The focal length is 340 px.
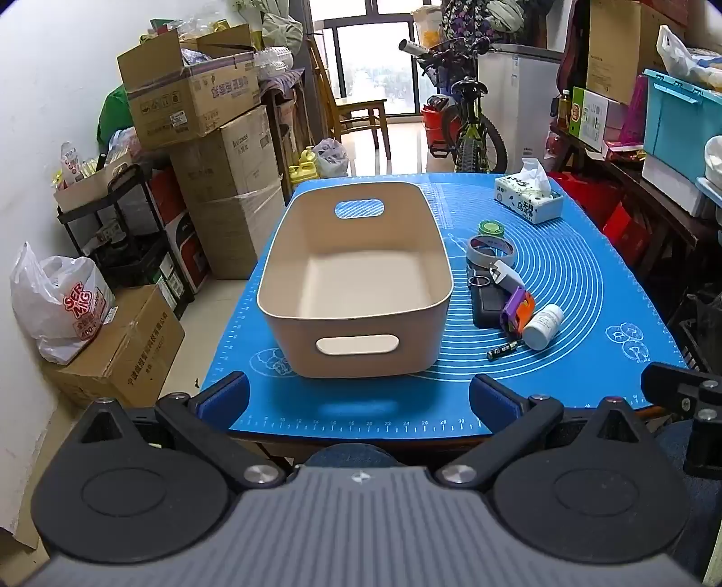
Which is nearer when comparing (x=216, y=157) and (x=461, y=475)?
(x=461, y=475)

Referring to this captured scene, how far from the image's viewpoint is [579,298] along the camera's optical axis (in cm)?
44.1

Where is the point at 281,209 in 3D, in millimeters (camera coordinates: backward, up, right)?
(-1423, 382, -364)

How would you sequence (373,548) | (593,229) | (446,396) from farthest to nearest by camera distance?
1. (593,229)
2. (446,396)
3. (373,548)

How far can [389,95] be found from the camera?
2.880 m

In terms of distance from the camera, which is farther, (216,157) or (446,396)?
(216,157)

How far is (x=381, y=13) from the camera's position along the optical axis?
2.275 m

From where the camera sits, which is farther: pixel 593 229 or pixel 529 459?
pixel 593 229

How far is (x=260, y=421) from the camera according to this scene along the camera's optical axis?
35.1 centimetres

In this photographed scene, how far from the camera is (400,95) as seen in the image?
2.871 m

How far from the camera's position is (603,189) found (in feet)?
3.329

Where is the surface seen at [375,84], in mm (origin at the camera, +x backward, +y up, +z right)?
(-2804, 2048, 103)

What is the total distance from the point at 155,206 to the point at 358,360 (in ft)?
3.419

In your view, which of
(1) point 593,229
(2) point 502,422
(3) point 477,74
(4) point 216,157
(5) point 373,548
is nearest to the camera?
(5) point 373,548

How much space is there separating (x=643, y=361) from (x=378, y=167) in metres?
2.014

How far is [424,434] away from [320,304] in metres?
0.245

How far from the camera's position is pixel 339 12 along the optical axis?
2263mm

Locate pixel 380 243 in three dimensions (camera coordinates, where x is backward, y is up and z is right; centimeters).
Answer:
(-57.0, 9.1, 2.7)

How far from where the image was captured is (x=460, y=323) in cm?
43.5

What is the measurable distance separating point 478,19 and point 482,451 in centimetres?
238.7

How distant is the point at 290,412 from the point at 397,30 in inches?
130.63

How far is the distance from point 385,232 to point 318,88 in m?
1.812

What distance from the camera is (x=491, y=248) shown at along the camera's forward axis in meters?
0.557
